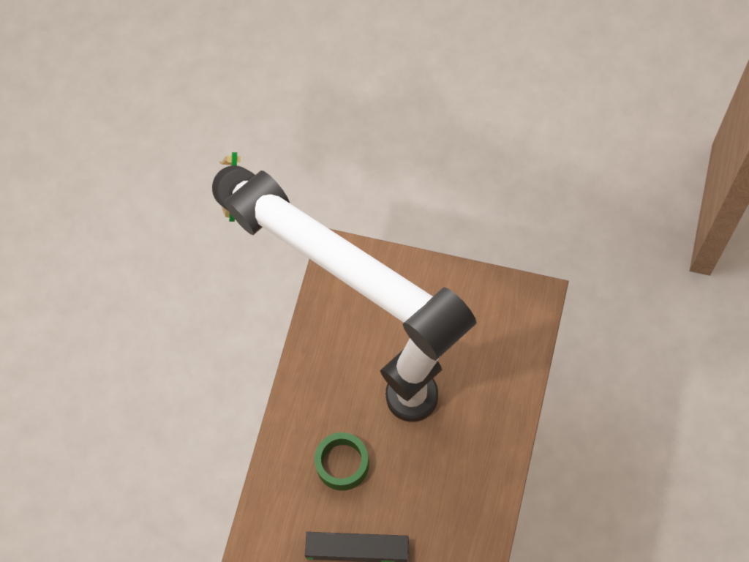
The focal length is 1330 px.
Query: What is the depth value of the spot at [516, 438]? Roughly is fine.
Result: 8 ft
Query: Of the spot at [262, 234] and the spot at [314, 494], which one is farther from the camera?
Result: the spot at [262, 234]
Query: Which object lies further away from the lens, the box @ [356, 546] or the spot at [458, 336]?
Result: the box @ [356, 546]
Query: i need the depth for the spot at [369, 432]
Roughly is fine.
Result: 8 ft
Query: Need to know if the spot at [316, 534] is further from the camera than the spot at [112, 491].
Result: no
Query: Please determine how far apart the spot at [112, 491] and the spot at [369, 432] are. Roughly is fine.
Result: 3 ft
